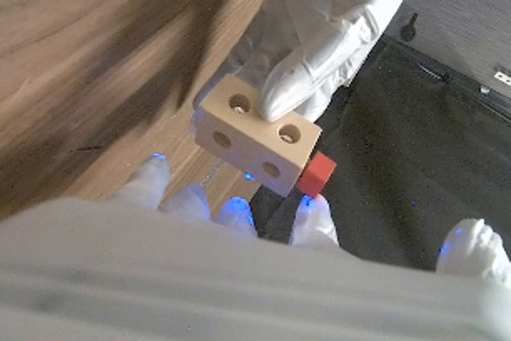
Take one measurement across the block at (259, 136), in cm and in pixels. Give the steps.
Physical size ≈ 6.0 cm
Edges: (204, 102), (304, 164)
Size in pixels = sqrt((304 - 204)^2 + (164 - 102)^2) = 118 px
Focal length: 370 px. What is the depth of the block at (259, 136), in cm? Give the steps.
Depth = focal length * physical size / size in pixels = 370 * 6.0 / 118 = 18.8 cm
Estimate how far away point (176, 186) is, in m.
0.385
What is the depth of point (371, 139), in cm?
92.5
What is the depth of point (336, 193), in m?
0.818
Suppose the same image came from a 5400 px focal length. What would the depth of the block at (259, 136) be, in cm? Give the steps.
Depth = focal length * physical size / size in pixels = 5400 * 6.0 / 118 = 274.6 cm
